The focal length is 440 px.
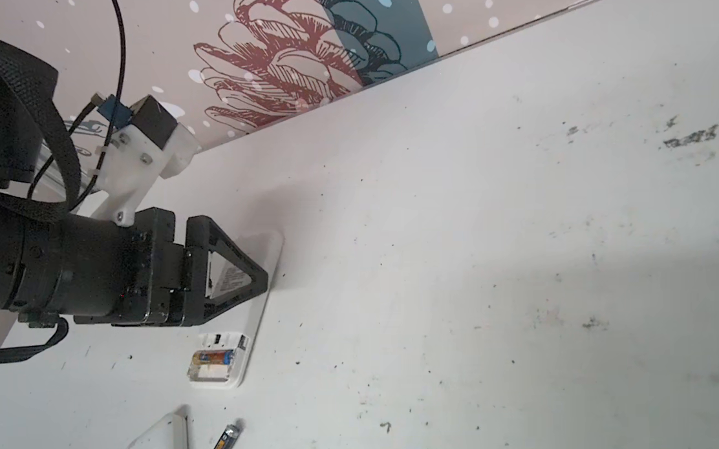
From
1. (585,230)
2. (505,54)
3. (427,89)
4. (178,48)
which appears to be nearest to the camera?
(585,230)

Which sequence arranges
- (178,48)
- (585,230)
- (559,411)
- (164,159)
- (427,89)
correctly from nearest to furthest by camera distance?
(559,411) → (585,230) → (164,159) → (427,89) → (178,48)

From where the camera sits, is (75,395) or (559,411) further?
(75,395)

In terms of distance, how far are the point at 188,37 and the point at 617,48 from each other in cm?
41.9

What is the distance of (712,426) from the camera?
169mm

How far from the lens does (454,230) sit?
29.0 cm

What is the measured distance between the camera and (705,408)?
174 millimetres

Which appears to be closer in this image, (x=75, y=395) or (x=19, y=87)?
(x=19, y=87)

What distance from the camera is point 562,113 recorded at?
297 millimetres

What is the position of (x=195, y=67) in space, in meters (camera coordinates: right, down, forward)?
(-0.192, -0.170, 0.524)

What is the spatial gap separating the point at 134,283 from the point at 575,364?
249 millimetres

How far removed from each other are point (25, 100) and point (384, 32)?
316mm

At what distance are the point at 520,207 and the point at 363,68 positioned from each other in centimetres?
26.0

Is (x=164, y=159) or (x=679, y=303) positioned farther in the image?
(x=164, y=159)

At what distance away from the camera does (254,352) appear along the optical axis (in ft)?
1.063

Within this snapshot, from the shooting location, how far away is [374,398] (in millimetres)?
251

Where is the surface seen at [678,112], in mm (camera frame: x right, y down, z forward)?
(182, -58, 253)

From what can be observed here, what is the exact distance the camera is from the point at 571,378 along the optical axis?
8.06 inches

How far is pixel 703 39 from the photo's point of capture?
0.272 metres

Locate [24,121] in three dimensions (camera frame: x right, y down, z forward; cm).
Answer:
(-16.3, -4.6, 21.6)

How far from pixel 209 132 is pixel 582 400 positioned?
537mm

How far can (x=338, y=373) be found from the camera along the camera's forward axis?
0.901 ft

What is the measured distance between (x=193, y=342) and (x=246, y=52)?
29.8cm
